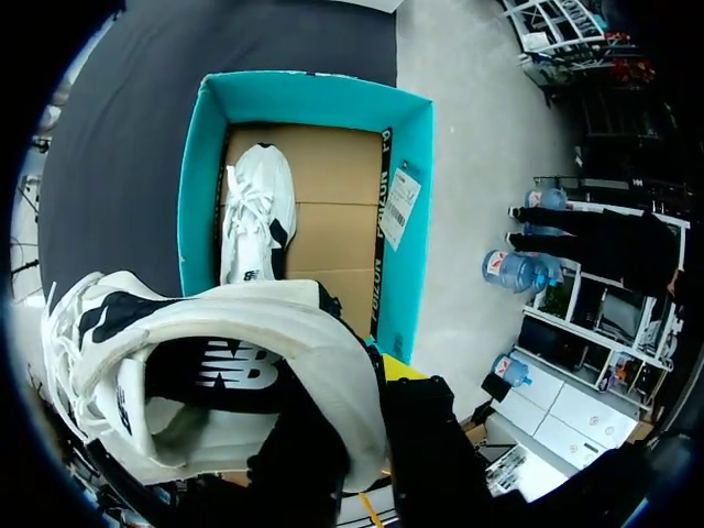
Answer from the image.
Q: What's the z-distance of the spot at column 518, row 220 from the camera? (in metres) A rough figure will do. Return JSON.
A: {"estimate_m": 1.7}
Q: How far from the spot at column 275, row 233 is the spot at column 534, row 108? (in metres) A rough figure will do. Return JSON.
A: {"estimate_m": 3.0}
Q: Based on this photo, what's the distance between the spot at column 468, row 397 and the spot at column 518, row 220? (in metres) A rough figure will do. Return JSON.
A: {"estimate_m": 1.9}
